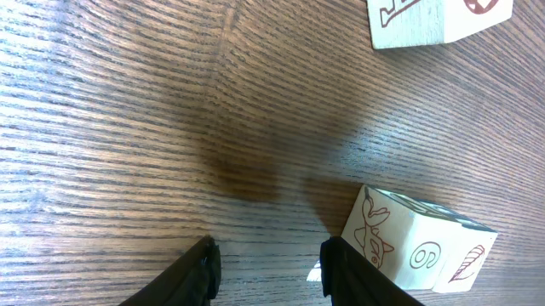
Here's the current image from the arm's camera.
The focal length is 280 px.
Taking depth into account, what's the distance between the point at 80,225 and the point at 226,99? Report lengths in inches. Tell me briefly.
Answer:
approx 2.2 inches
Of the point at 347,103 and the point at 154,171, which sits deeper in the scene? Tell me briefly.
Answer:
The point at 347,103 is the farther one.
More than 1 inch between the camera and the point at 80,225? Answer yes or no.
Answer:
yes
What's farther from the viewpoint: the point at 292,36 or the point at 488,127? Tell me briefly.
Answer:
The point at 488,127 lies farther out.
How far from the camera would you say the point at 226,99 is? Report lengths in inches. Tell me briefly.
Answer:
3.4 inches or so.
